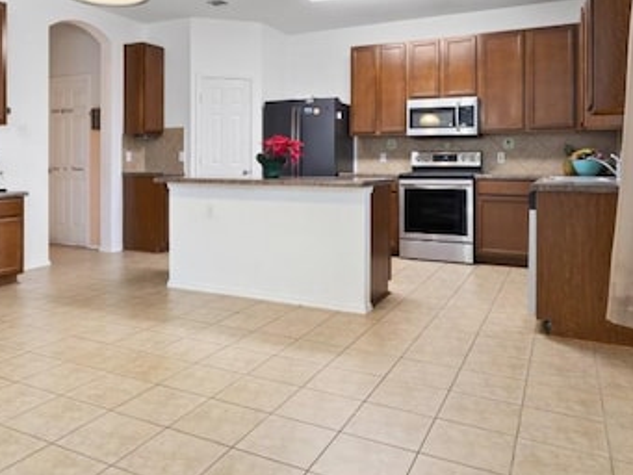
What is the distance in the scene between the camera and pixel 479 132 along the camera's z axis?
20.7 ft

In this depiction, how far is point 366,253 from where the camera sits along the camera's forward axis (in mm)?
4053

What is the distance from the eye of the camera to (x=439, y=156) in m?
6.70

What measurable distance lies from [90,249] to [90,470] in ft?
17.0

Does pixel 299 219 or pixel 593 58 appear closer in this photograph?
pixel 593 58

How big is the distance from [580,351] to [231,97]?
15.6 feet

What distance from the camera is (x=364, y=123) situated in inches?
267

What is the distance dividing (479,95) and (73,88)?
501 centimetres

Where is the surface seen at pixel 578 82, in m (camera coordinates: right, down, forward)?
(2.60, -1.58, 5.77)

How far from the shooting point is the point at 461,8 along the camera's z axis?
6241 millimetres

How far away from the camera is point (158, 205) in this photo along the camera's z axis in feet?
21.4

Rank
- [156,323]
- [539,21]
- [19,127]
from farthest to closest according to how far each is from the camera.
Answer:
1. [539,21]
2. [19,127]
3. [156,323]

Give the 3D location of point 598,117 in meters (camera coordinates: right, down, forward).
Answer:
(1.75, -0.77, 3.65)

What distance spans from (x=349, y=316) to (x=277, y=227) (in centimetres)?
87

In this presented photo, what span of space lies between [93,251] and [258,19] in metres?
3.50

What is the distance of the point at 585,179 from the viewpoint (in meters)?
3.90

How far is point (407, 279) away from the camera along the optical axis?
538cm

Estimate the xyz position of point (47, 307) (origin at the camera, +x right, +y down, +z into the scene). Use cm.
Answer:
(-203, 52, 407)

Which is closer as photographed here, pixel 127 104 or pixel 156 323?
pixel 156 323

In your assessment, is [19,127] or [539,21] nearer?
[19,127]

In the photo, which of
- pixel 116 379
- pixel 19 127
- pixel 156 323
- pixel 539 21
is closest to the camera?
pixel 116 379

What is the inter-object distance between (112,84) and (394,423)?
538 cm

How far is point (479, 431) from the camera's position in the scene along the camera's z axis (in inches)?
96.8
